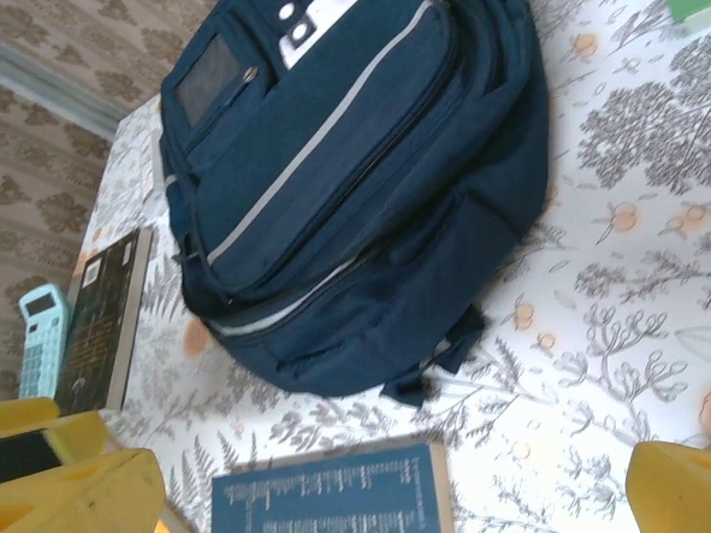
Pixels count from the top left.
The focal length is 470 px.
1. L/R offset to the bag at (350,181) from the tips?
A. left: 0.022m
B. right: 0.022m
A. left: 0.022m
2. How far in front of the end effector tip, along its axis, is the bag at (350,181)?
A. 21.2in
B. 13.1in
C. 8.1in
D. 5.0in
C. 8.1in
